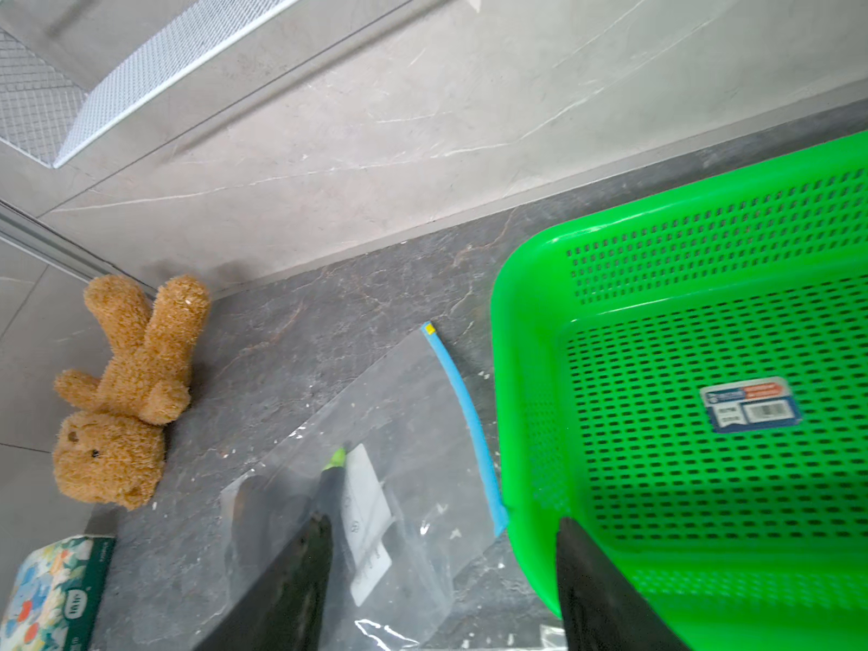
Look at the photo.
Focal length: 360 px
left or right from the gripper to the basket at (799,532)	Right.
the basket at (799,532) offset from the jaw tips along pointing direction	0.094 metres.
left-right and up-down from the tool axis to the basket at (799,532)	Right: 0.227 metres, down: 0.128 metres.
